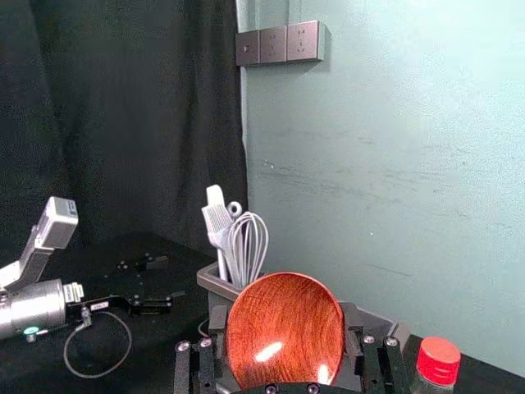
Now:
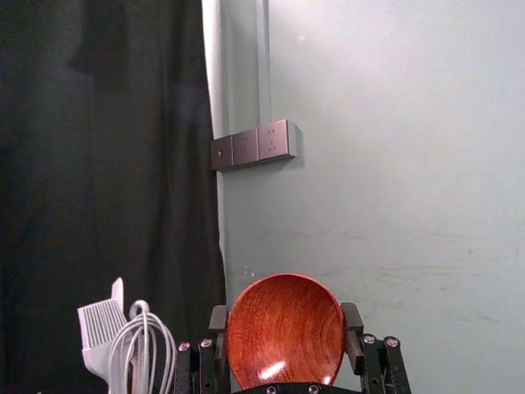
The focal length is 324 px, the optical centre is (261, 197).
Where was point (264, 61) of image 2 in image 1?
out of view
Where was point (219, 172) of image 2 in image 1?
[243, 67]
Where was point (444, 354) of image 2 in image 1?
[423, 237]
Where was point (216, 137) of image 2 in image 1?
[241, 30]
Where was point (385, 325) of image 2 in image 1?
[383, 214]
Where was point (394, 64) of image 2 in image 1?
out of view
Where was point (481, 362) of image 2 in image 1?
[449, 244]
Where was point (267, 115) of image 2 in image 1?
[296, 11]
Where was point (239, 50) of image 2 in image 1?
out of view
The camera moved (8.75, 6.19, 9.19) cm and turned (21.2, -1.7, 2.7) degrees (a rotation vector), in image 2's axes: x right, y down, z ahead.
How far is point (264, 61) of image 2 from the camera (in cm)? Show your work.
In image 1: out of view, so can't triangulate
Depth by eye: about 85.5 cm
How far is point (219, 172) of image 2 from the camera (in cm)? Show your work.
In image 1: (243, 67)
Lens distortion: small
Corrected for the turn = (243, 67) rotated by (-21.2, 1.7, -2.7) degrees = (251, 194)
Parallax in x = 251 - 219 = 32 px
Pixels from centre = 251 - 261 = -10 px
Depth = (focal length * move right - pixels from centre * move ahead) / parallax = (324 * 8.75 - (-10) * 9.19) / 32 = (2835 - (-91.9)) / 32 = 2926.9 / 32 = 91.5 cm
